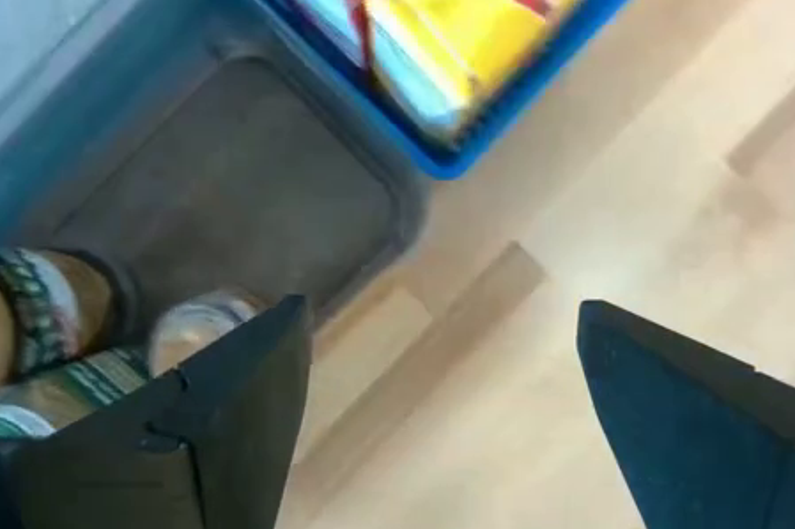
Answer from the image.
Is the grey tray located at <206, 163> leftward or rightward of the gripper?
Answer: left
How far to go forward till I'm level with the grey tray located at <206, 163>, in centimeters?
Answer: 17.1 centimeters
